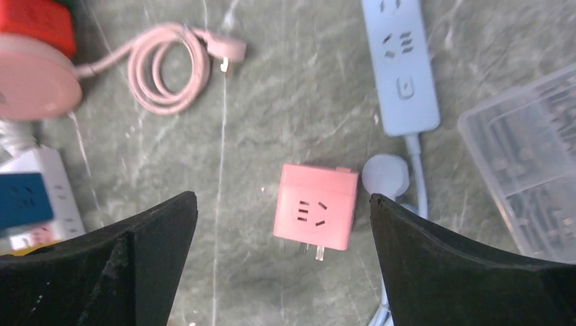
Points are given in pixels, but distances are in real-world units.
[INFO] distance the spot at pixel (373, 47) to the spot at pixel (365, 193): 12.9 cm
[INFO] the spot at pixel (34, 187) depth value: 32.4 cm
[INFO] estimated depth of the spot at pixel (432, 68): 26.1 cm
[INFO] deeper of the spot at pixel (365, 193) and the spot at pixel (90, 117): the spot at pixel (90, 117)
